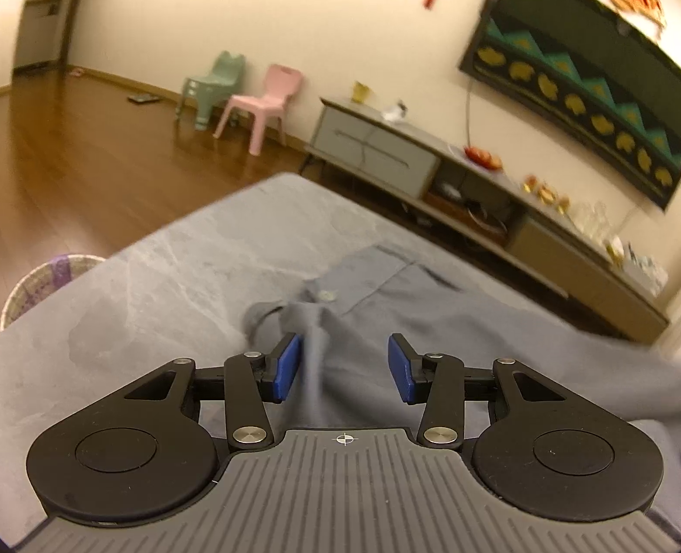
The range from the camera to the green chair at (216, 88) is 1.79 m.
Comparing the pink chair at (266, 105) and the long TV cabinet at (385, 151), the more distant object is the pink chair.
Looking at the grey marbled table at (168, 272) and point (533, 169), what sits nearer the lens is the grey marbled table at (168, 272).
